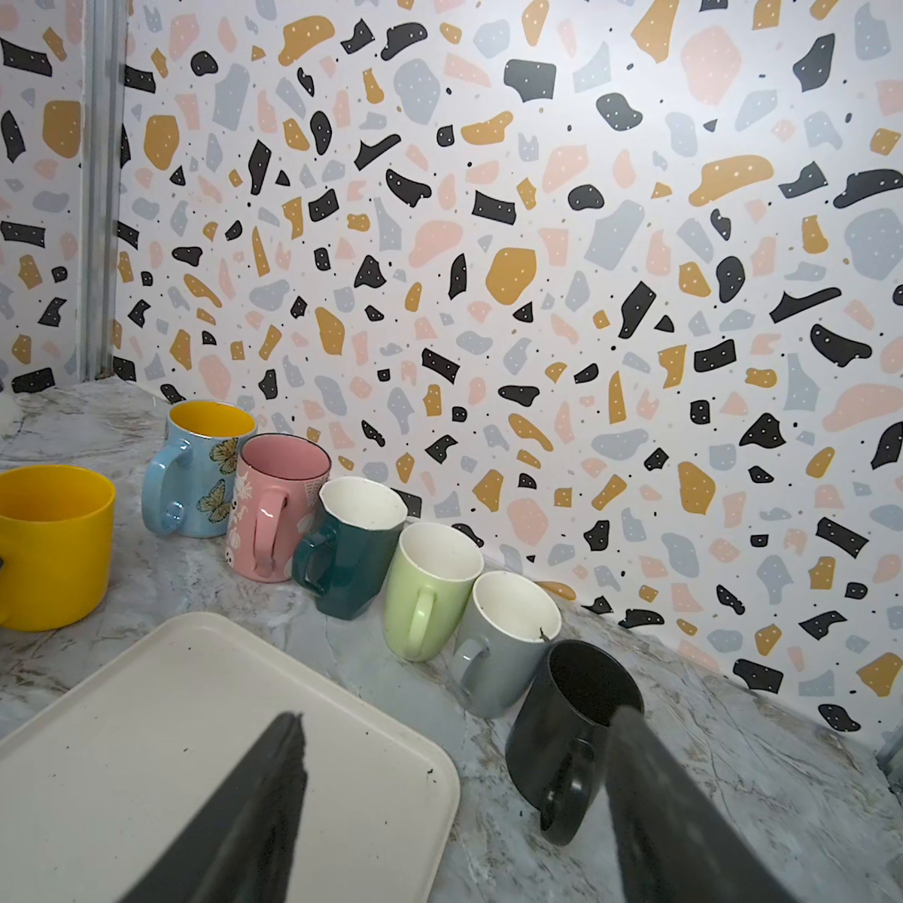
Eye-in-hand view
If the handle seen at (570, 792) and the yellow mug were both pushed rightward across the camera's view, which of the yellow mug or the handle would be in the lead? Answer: The handle
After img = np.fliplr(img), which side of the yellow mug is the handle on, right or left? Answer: Left
